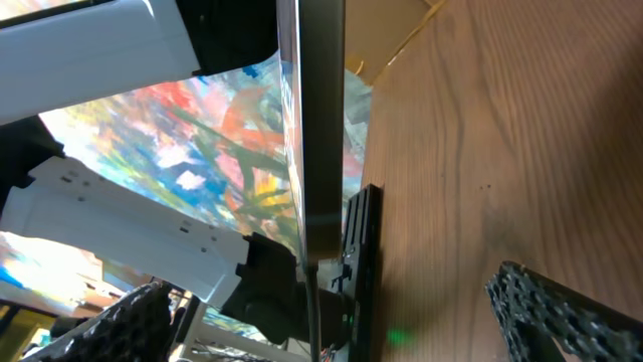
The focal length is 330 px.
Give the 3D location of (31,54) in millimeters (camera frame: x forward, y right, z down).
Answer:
(207, -184, -80)

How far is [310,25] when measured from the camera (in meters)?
0.049

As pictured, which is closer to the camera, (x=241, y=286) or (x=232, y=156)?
(x=241, y=286)

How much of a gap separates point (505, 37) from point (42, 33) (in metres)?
0.445

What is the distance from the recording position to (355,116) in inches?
34.20

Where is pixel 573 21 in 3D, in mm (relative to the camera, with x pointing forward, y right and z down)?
(309, 243, -151)

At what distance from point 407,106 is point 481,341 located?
38.0 centimetres

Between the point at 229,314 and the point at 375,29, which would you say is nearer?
the point at 229,314

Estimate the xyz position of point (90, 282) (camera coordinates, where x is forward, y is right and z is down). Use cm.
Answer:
(262.1, -184.8, 83.1)

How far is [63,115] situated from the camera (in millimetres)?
1102

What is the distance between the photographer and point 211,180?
1.236 metres

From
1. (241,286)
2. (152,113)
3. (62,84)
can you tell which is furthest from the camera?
(152,113)

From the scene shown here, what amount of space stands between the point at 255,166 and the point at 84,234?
2.830 feet

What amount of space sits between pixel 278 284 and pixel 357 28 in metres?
0.546

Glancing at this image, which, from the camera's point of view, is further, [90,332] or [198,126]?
[198,126]

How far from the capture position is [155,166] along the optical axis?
1226 mm

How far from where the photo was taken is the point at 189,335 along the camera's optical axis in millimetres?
1301

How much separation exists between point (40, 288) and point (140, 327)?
159.12 inches

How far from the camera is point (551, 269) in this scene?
0.227 m

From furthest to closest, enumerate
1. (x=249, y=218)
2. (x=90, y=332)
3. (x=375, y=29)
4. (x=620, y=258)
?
(x=249, y=218) > (x=375, y=29) > (x=620, y=258) > (x=90, y=332)

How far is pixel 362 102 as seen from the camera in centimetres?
83.4

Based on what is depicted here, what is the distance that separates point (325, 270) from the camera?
459 millimetres

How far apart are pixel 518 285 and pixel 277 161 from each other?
1031 mm
